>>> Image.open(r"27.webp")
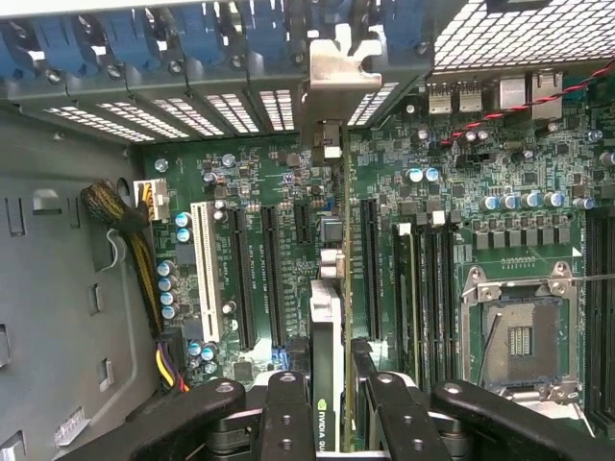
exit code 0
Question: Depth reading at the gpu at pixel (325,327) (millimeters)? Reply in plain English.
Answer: It's about 135 millimeters away.

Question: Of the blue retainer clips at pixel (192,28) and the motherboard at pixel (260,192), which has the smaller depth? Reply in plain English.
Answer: The blue retainer clips sit closer.

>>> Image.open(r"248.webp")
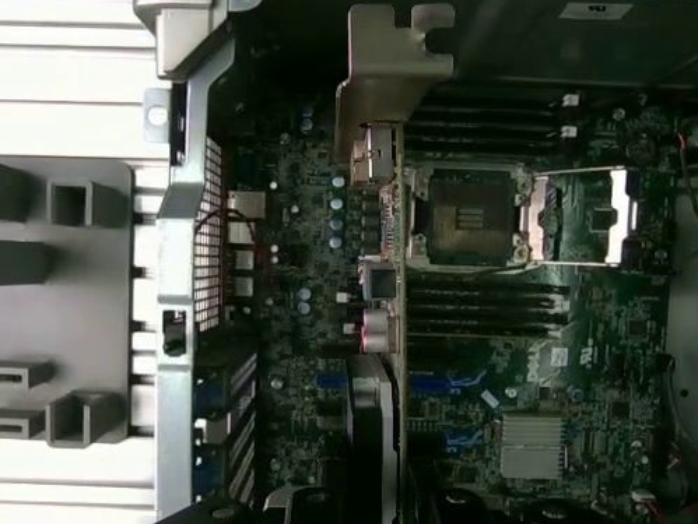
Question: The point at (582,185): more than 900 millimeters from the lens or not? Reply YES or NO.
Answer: NO

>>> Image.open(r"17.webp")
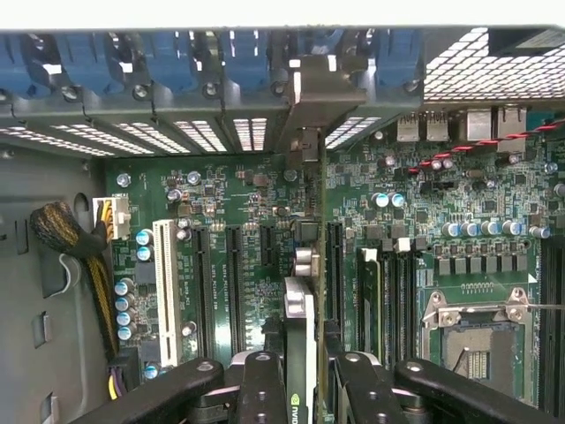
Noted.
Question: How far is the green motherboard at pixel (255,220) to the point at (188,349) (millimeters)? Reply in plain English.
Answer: They're about 91 millimeters apart.

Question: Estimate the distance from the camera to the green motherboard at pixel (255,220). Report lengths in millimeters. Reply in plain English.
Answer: Somewhere near 216 millimeters.

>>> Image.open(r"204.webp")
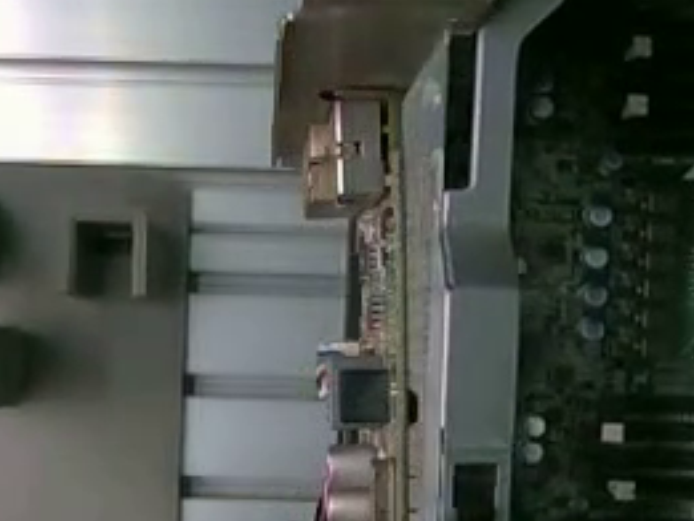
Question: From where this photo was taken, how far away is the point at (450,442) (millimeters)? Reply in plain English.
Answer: Depth: 237 millimeters.

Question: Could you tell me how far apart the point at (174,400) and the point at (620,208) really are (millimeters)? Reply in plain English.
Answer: Roughly 182 millimeters in a straight line.

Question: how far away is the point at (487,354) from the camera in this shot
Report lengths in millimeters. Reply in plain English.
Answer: 239 millimeters or so.

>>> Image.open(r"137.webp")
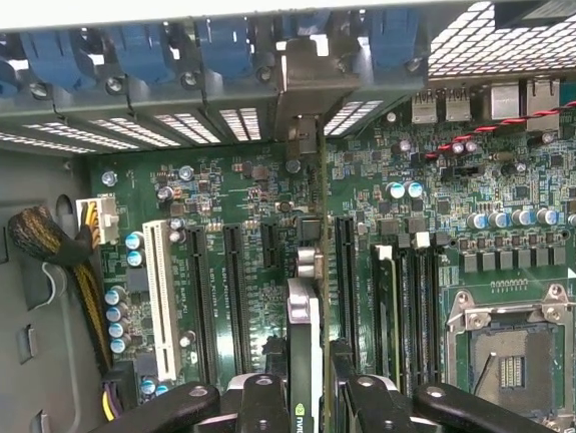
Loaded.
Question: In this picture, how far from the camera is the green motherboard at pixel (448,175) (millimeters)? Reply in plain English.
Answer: I'd say 222 millimeters.

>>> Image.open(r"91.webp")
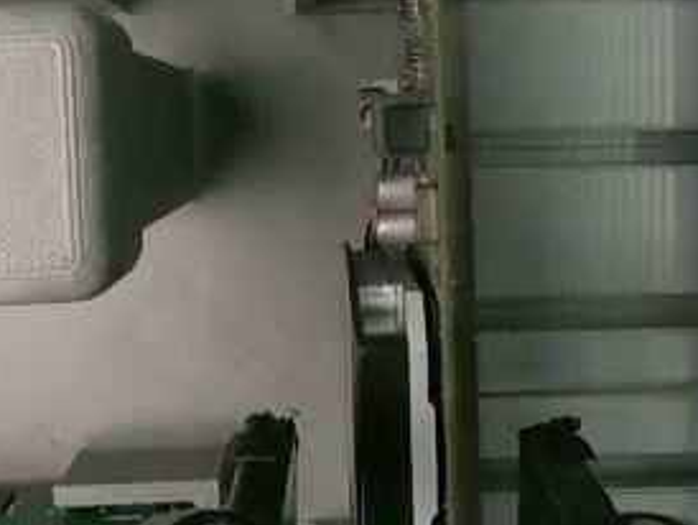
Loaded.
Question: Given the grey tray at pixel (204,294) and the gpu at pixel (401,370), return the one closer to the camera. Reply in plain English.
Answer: The gpu is in front.

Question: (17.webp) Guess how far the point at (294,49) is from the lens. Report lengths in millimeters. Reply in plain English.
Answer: It's roughly 101 millimeters from the lens.

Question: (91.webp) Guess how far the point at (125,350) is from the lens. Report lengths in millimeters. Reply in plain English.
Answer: That's 241 millimeters.

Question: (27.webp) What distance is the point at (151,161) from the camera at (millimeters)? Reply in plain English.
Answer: Somewhere near 236 millimeters.

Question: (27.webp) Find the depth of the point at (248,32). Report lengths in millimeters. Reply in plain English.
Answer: The depth is 113 millimeters.

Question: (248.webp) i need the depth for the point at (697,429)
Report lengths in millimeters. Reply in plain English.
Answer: 392 millimeters from the camera.

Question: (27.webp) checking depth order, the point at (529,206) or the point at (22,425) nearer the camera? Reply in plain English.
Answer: The nearer one is the point at (22,425).

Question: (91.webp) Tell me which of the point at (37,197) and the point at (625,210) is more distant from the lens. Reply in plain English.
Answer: The point at (625,210) sits farther back.

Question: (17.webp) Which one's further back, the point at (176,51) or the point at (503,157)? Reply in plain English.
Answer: It's the point at (503,157).

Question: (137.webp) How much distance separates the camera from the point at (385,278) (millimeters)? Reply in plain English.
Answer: It's 213 millimeters away.

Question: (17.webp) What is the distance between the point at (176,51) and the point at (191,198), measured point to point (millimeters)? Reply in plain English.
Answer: Roughly 131 millimeters.

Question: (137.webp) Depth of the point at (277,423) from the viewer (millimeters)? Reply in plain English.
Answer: 85 millimeters or so.

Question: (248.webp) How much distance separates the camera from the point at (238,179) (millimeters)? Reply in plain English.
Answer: The point at (238,179) sits about 376 millimeters away.

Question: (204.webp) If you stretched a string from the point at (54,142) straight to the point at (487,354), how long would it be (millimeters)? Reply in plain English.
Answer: About 233 millimeters apart.

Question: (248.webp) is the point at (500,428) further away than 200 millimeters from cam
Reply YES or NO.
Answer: YES

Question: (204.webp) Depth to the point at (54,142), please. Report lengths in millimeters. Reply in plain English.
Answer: About 409 millimeters from the camera.

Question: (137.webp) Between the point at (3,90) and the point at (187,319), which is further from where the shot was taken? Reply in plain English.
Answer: The point at (187,319), it's more distant.

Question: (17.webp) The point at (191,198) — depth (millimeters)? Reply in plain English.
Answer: Maybe 213 millimeters.

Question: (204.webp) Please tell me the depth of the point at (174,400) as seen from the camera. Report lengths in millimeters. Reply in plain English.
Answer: Somewhere near 399 millimeters.

